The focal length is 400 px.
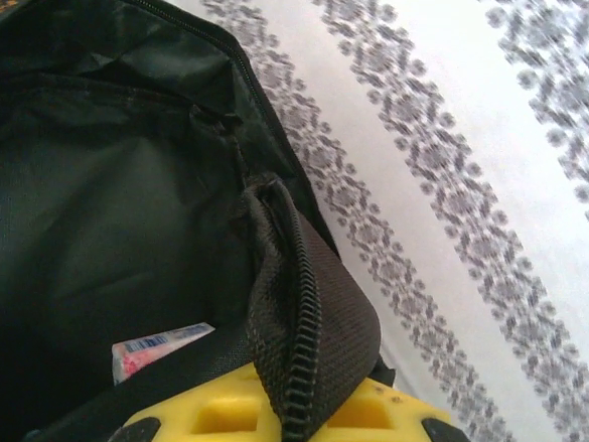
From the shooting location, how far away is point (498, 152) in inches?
15.37

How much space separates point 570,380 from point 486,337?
0.097 metres

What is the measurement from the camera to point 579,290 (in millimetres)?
409

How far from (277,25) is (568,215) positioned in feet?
1.208

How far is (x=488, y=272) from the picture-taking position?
1.503ft

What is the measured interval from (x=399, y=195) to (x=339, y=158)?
0.087 m

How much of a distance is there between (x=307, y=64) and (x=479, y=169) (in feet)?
0.733

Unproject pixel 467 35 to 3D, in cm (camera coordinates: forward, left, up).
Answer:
(35.8, -15.6, 16.7)

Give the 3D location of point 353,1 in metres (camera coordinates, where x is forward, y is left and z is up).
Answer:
(0.399, -0.060, 0.221)

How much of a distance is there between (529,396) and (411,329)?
0.540 feet

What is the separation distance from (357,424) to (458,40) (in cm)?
38.2

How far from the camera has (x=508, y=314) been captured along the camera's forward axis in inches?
18.47

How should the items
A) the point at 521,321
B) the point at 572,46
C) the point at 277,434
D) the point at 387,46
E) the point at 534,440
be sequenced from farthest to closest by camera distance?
the point at 534,440, the point at 521,321, the point at 387,46, the point at 572,46, the point at 277,434

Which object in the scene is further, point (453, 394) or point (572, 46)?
point (453, 394)

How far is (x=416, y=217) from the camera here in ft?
1.567

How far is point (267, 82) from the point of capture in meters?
0.503

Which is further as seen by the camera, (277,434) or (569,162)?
(569,162)

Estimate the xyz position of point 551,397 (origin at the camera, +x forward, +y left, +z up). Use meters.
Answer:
(0.489, -0.320, -0.220)

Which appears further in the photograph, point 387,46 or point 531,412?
point 531,412

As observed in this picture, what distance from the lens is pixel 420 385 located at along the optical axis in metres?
0.613

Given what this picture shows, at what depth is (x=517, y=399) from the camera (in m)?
0.521

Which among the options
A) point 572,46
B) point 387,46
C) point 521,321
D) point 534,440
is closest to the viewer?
point 572,46

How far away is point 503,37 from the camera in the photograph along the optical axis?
0.344m
